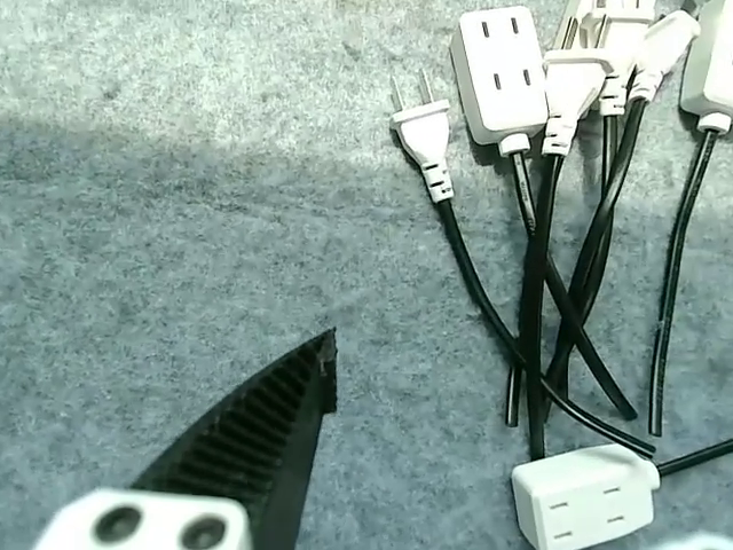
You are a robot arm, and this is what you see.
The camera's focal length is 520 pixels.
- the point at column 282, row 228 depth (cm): 20.7
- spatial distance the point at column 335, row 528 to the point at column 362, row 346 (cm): 7.2
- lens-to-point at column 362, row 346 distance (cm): 20.7
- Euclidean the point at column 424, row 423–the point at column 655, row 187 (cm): 13.8
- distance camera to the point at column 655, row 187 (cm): 21.8
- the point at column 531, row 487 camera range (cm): 18.9
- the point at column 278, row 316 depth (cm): 20.5
